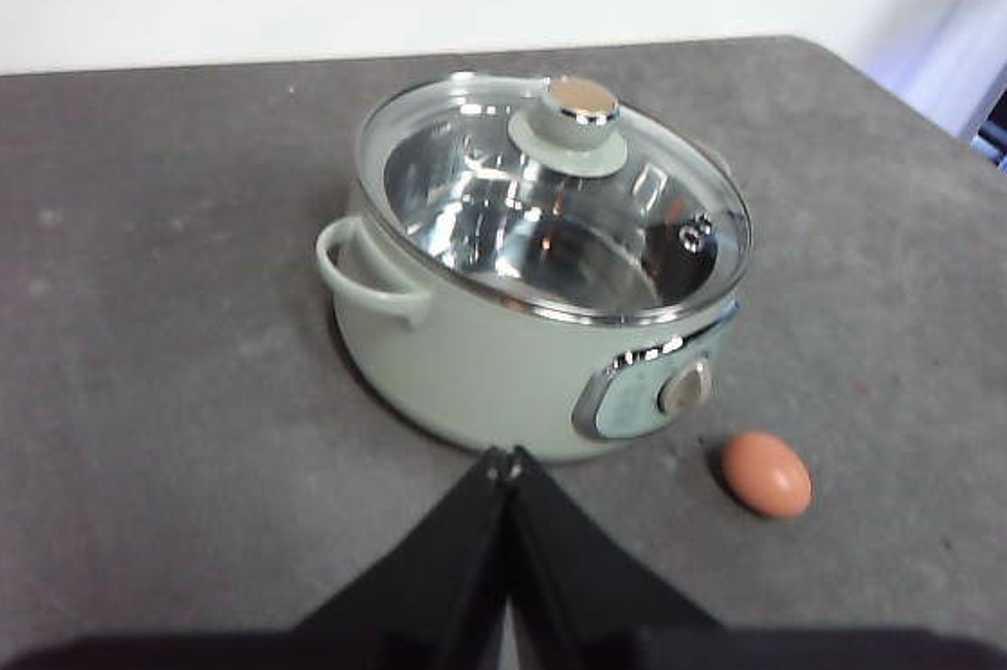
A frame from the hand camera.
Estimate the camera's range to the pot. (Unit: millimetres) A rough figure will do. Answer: 413 mm.
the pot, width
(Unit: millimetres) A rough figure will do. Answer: 211 mm.
